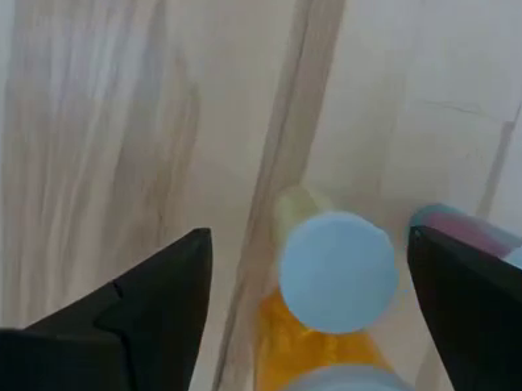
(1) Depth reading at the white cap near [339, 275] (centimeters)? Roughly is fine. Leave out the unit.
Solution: 9
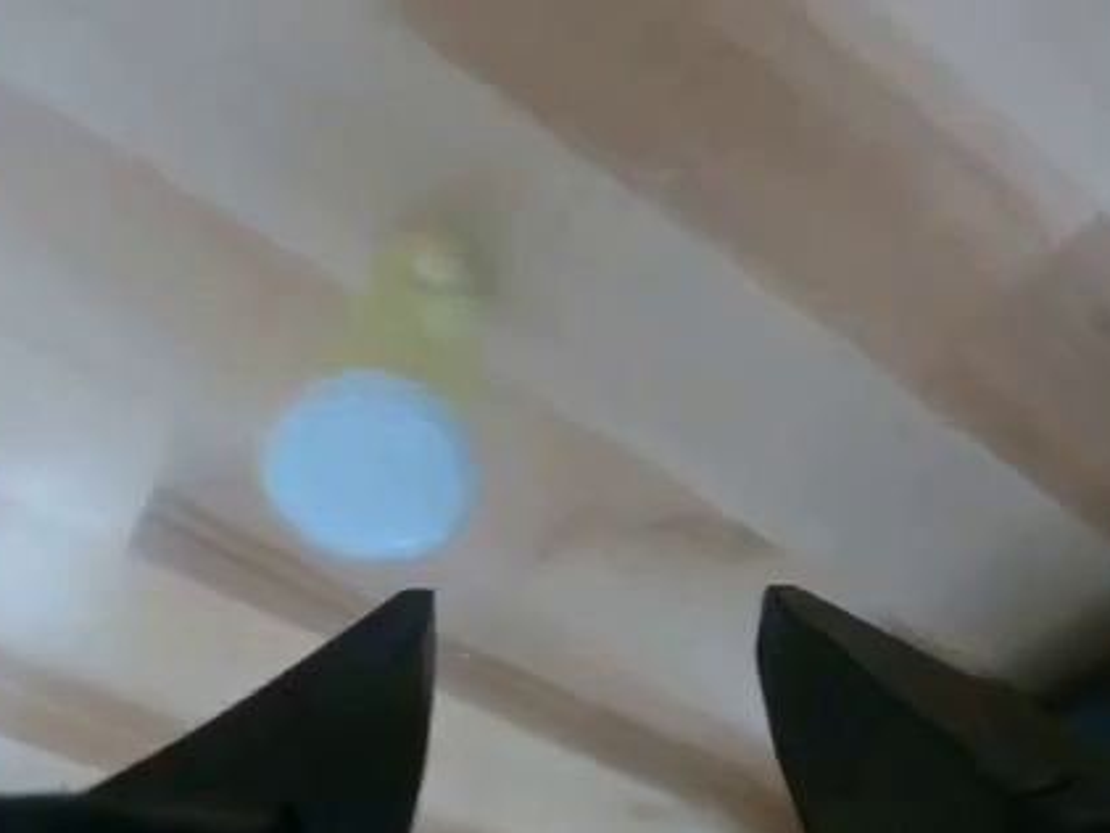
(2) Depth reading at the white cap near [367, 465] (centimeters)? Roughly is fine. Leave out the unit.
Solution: 11
